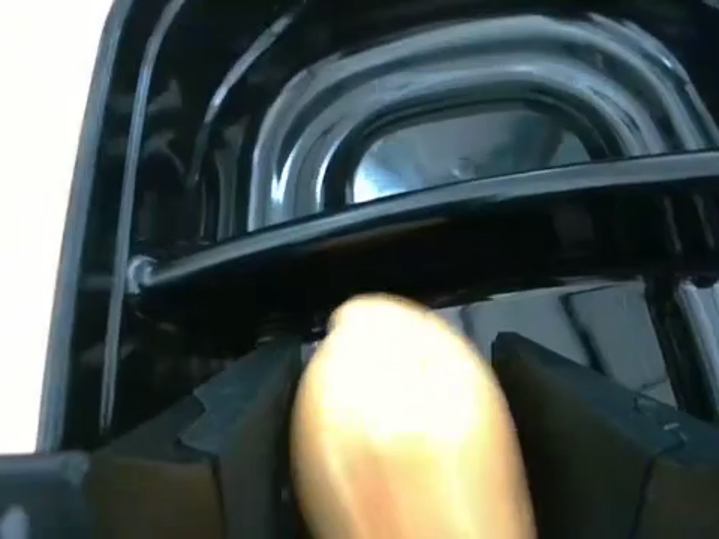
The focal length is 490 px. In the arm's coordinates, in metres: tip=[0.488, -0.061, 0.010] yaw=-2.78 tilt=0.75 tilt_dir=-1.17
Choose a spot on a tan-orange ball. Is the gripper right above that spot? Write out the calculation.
Tan-orange ball: pixel (399, 419)
Going straight down, the gripper lands at: (402, 357)
Error right in the image ≈ -0.002 m
Error up in the image ≈ -0.016 m
Image right, in the arm's axes = (cos(yaw), sin(yaw)) = (cos(-2.78), sin(-2.78)) = (-0.935, -0.354)
Image up, in the arm's axes = (-sin(yaw), cos(yaw)) = (0.354, -0.935)
Move = error right · image right + error up · image up = -0.002 · (-0.935, -0.354) + (-0.016) · (0.354, -0.935) = (-0.004, 0.016) m
New position = tip + move = (0.488, -0.061) + (-0.004, 0.016) = (0.484, -0.045) m
Distance to move = √((-0.004)² + 0.016²) = 0.016 m
Lined up (within 0.02 m)? 0.016 < 0.02, so yes
